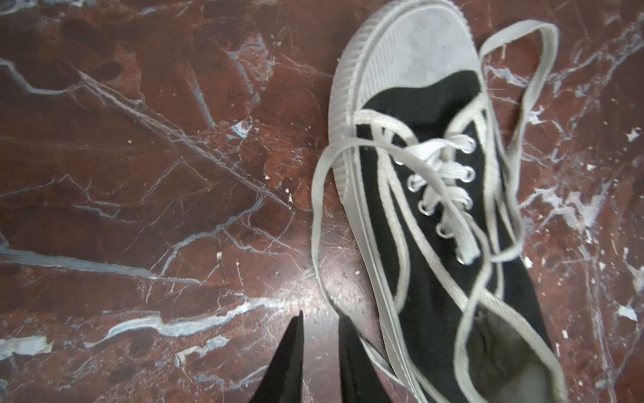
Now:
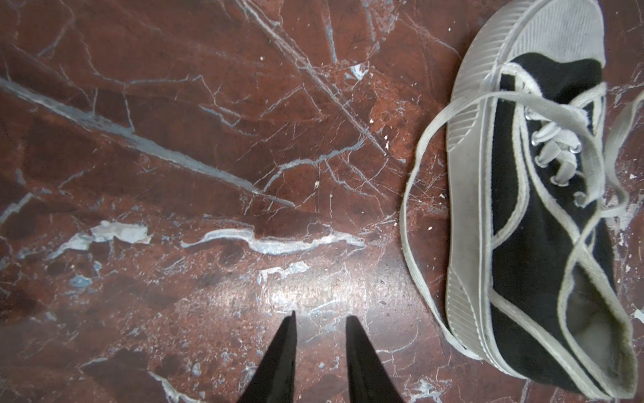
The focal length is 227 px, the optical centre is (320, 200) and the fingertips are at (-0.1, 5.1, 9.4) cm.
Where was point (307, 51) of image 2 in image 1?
[178, 122]
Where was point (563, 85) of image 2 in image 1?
[439, 107]
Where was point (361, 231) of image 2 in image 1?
[279, 292]
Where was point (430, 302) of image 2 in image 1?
[370, 350]
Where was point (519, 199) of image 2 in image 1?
[401, 265]
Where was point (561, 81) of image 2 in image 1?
[436, 103]
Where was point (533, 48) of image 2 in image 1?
[382, 86]
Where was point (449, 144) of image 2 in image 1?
[340, 192]
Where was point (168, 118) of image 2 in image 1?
[42, 225]
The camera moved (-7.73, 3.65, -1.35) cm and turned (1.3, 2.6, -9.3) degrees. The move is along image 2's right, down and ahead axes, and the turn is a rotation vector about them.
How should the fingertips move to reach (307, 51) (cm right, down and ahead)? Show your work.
Match in image 1: (178, 122)
Lens distortion: small
With the camera's turn undone = (178, 122) rotated by (-1.3, -2.6, 9.3) degrees = (179, 102)
Disparity in x = 179 − 307 = -128 px
Pixels from centre = 179 − 320 = -141 px
Depth = (focal length × move right − pixels from centre × move ahead) ÷ disparity = (227 × (-7.73) − (-141) × (-1.35)) ÷ (-128) = (-1754.71 − 190.35) ÷ (-128) = -1945.06 ÷ (-128) = 15.2 cm
Right of the camera ≈ -0.9 cm
Down from the camera ≈ -9.4 cm
From the fingertips = (right, down, depth) − fingertips = (-0.9, -9.4, 15.2) − (-0.1, 5.1, 9.4) = (-0.8, -14.5, 5.8) cm
Between the fingers? no
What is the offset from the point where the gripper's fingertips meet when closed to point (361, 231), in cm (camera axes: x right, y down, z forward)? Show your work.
Match in image 1: (279, 292)
Lens distortion: small
With the camera's turn undone = (279, 292) rotated by (-1.3, -2.6, 9.3) degrees = (253, 290)
Disparity in x = 253 − 361 = -108 px
Pixels from centre = 253 − 320 = -67 px
Depth = (focal length × move right − pixels from centre × move ahead) ÷ disparity = (227 × (-7.73) − (-67) × (-1.35)) ÷ (-108) = (-1754.71 − 90.45) ÷ (-108) = -1845.16 ÷ (-108) = 17.1 cm
Right of the camera = (x − centre x) × depth ÷ focal length = (361 − 320) × 17.1 ÷ 227 = 3.1 cm
Down from the camera = (y − centre y) × depth ÷ focal length = (231 − 200) × 17.1 ÷ 227 = 2.3 cm
From the fingertips = (right, down, depth) − fingertips = (3.1, 2.3, 17.1) − (-0.1, 5.1, 9.4) = (3.2, -2.8, 7.7) cm
Between the fingers? no
